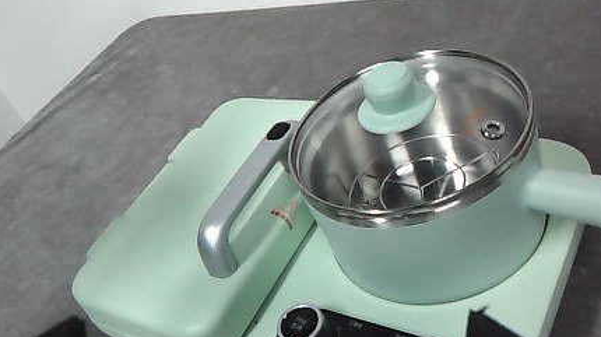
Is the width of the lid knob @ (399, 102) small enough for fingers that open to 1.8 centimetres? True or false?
False
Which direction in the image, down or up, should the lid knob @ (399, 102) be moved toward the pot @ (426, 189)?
Down
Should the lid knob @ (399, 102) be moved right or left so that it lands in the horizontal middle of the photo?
Left
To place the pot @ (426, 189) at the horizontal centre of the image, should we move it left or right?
Left
